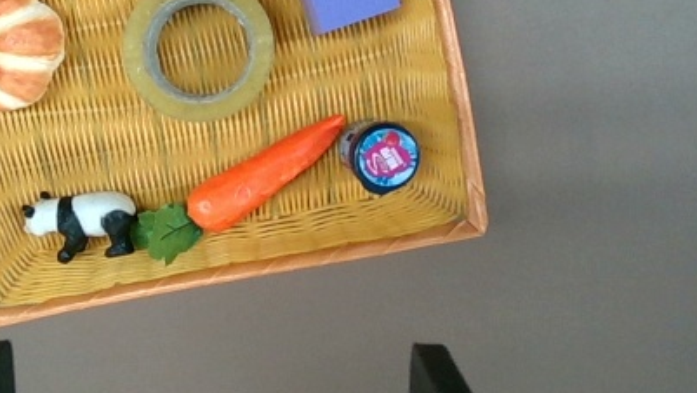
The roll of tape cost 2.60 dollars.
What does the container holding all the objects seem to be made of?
It seems to be made of woven wicker or a similar woven material.
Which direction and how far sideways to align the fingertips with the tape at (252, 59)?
0.9 cm right
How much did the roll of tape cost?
The roll of tape cost 2.60 dollars.
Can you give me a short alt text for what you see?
An assortment of small items sits in a yellowish container on a plain grey surface.
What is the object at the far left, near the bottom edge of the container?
It is a small black and white toy panda.
